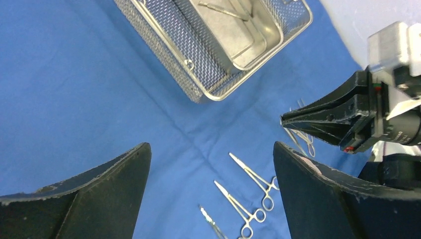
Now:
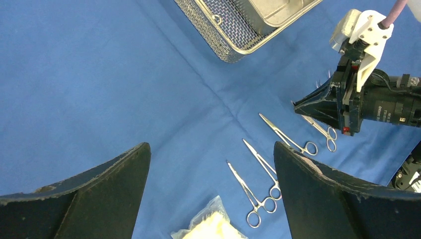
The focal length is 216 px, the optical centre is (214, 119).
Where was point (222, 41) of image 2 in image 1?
[194, 86]
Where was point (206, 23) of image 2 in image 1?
[177, 67]
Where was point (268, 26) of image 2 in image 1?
[236, 68]
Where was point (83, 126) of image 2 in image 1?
[33, 184]
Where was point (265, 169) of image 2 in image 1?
[236, 209]
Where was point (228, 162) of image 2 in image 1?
[201, 207]
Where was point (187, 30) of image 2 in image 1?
[156, 69]
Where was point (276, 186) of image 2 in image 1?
[247, 226]
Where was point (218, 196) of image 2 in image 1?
out of view
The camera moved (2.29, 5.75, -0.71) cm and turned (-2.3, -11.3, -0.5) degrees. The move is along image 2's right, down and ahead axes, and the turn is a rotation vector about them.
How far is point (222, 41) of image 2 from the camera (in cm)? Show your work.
Same point in image 1: (194, 86)
Lens distortion: small
Corrected for the turn = (194, 86) rotated by (2.3, 11.3, 0.5) degrees = (237, 77)
Shift in y = 77 - 41 = 36 px
Pixels from centre = 77 - 119 = -42 px
Depth = (focal length × move down - pixels from centre × move ahead) / shift = (216 × 5.75 - (-42) × (-0.71)) / 36 = (1242 - 29.82) / 36 = 1212.18 / 36 = 33.7 cm
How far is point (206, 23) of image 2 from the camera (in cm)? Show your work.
Same point in image 1: (177, 67)
Lens distortion: small
Corrected for the turn = (177, 67) rotated by (2.3, 11.3, 0.5) degrees = (220, 58)
Shift in y = 58 - 23 = 35 px
Pixels from centre = 58 - 119 = -61 px
Depth = (focal length × move down - pixels from centre × move ahead) / shift = (216 × 5.75 - (-61) × (-0.71)) / 35 = (1242 - 43.31) / 35 = 1198.69 / 35 = 34.2 cm
